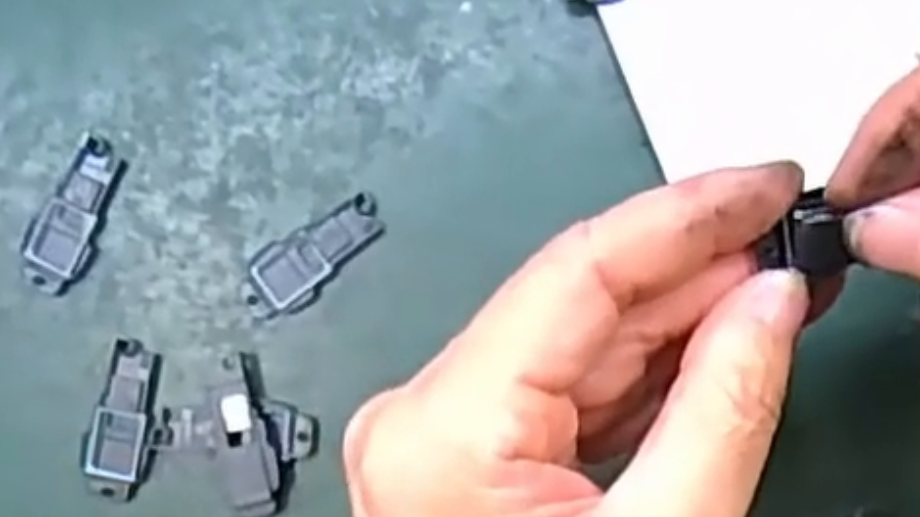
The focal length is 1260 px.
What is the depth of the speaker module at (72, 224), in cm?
31.8
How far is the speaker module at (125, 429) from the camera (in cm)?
31.8
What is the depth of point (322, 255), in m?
0.312
